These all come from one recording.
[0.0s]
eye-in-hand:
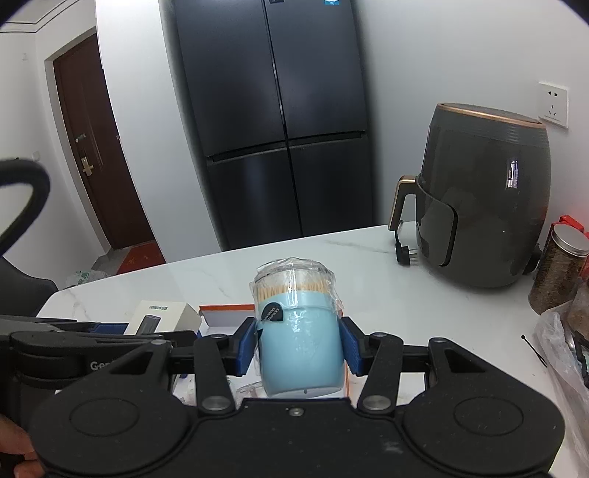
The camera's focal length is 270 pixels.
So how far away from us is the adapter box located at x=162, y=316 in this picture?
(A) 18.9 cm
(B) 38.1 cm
(A) 18.9 cm
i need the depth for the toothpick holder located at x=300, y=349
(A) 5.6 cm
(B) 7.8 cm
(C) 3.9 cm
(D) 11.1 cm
(D) 11.1 cm
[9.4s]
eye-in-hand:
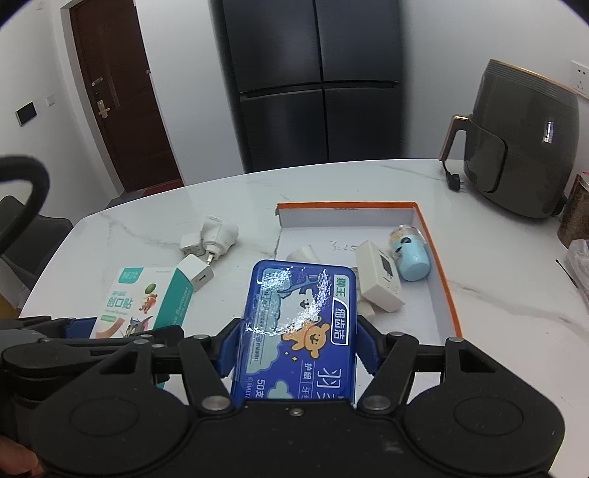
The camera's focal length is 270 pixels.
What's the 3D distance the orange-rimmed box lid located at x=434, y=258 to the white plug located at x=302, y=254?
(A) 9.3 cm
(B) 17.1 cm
(B) 17.1 cm
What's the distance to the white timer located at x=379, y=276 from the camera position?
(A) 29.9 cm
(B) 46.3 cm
(A) 29.9 cm
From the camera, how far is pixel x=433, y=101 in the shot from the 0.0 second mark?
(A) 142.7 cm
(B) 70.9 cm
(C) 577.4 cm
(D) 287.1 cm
(B) 70.9 cm
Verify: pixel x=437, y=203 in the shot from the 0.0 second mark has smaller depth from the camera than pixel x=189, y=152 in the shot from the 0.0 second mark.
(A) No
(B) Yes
(B) Yes
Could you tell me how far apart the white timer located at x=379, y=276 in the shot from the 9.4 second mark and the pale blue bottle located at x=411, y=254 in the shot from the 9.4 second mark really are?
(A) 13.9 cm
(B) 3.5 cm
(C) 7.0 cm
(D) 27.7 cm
(C) 7.0 cm
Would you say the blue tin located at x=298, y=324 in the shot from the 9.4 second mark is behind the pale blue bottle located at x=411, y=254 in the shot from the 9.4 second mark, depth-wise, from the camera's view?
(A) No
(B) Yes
(A) No
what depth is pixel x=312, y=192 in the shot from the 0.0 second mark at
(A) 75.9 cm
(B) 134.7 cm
(B) 134.7 cm
